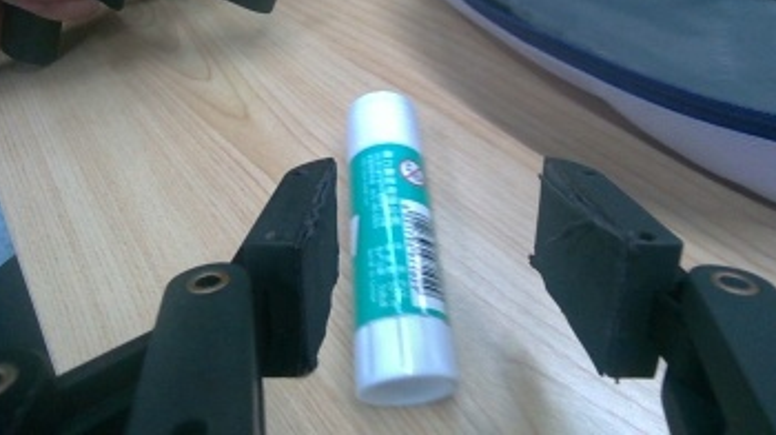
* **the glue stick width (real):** 1 in.
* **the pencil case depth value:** 8 in.
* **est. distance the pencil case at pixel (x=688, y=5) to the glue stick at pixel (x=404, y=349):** 7 in.
